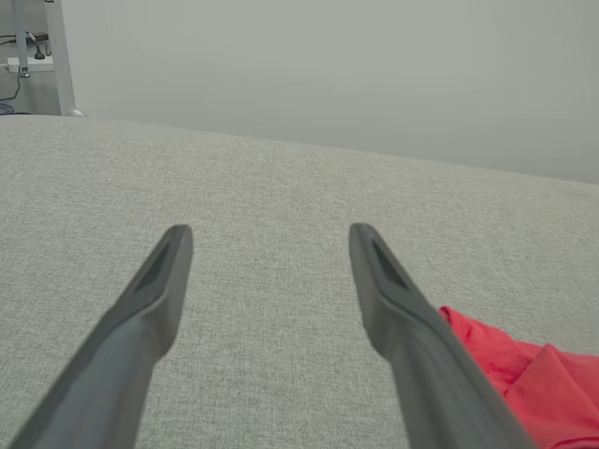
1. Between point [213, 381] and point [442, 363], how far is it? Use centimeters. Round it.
Roughly 16 centimeters
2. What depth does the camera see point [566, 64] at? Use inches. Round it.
Roughly 24 inches
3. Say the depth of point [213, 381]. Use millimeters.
Roughly 203 millimeters
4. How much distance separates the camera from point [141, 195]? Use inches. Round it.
Roughly 12 inches
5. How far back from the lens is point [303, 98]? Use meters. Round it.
Roughly 0.66 meters
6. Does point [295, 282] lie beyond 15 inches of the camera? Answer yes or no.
No
